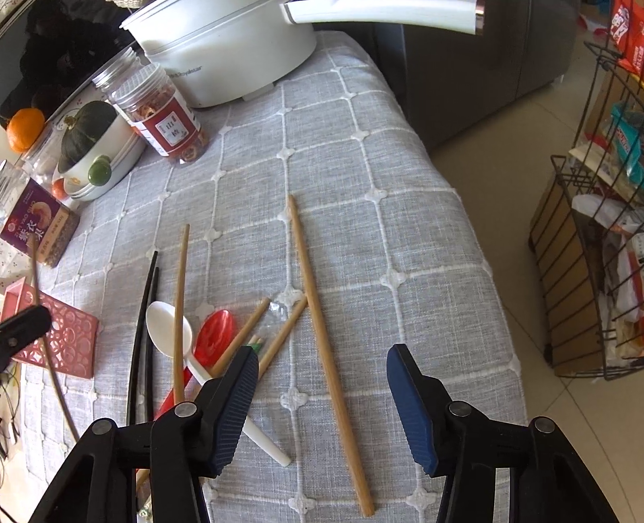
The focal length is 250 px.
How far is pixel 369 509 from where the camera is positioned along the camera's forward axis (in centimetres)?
13.1

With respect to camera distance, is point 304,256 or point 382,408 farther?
point 304,256

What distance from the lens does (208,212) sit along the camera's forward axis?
0.864ft

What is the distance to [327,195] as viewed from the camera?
0.774 ft

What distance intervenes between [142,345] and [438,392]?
0.794ft

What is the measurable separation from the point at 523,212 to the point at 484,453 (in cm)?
60.8

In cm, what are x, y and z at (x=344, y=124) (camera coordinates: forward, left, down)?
(26.5, -2.1, -14.3)

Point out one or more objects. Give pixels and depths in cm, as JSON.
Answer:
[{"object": "long bamboo chopstick", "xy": [322, 322], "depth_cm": 19.1}]

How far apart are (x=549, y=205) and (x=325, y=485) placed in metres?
0.47

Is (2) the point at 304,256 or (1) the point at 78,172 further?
(1) the point at 78,172

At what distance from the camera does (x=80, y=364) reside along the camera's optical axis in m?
0.21

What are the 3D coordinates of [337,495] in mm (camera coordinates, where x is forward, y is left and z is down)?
(143, -8, 138)

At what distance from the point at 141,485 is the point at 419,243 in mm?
295

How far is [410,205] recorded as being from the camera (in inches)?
8.42

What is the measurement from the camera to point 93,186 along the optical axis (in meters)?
0.30

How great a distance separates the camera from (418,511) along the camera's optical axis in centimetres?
12.4

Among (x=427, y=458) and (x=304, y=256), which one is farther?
(x=304, y=256)

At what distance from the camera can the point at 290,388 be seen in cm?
18.0
